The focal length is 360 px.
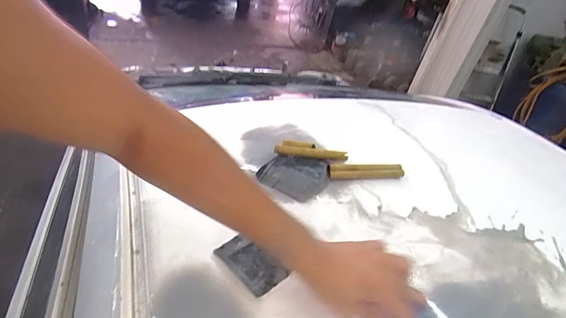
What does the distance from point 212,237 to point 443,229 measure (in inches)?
13.94

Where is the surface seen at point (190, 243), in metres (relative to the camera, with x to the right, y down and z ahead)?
(-0.131, 0.119, 0.498)

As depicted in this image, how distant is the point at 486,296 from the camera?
487 millimetres

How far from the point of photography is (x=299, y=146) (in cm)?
67.3

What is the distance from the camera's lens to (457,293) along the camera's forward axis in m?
0.487

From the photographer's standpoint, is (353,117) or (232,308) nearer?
(232,308)

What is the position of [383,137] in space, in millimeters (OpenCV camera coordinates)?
(230, -49, 835)

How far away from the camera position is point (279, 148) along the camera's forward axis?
667 millimetres

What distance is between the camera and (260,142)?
2.391 feet

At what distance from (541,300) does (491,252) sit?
79 millimetres

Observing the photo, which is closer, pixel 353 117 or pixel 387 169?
pixel 387 169

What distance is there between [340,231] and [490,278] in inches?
8.20

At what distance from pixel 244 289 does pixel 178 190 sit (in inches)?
6.43

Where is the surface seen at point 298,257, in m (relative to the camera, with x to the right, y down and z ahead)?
(0.017, 0.108, 0.396)

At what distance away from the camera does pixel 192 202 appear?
1.258ft

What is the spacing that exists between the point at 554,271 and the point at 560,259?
32 mm

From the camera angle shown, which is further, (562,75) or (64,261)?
(562,75)

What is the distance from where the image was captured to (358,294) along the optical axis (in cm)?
38.6

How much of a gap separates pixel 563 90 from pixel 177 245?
269.8cm

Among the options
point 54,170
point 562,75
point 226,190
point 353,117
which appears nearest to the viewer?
point 226,190

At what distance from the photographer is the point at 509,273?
1.715 feet

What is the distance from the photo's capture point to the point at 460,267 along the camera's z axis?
521 millimetres

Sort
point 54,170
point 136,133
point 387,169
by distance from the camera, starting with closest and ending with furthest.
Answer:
point 136,133 → point 387,169 → point 54,170
